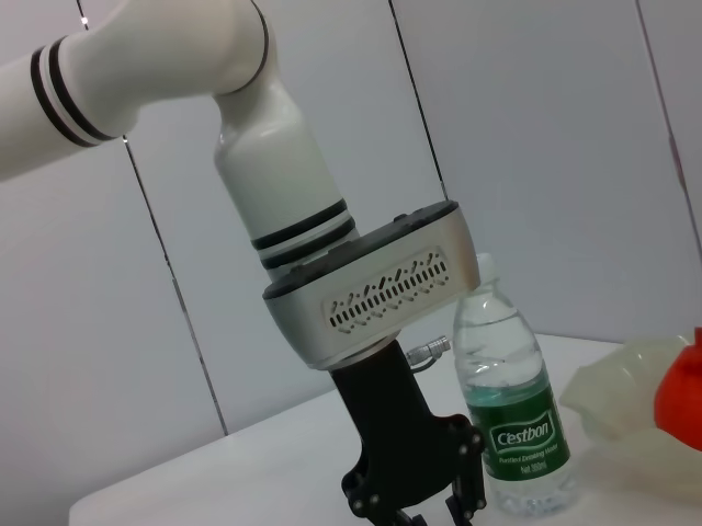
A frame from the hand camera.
Of the spot at pixel (595, 436) and the spot at pixel (538, 116), the one nearer the lens is the spot at pixel (595, 436).
The range from the camera to the spot at pixel (591, 42) is 66.5 centimetres.
The vector from the spot at pixel (595, 436) to the spot at pixel (591, 42) has a length of 40.4 centimetres.
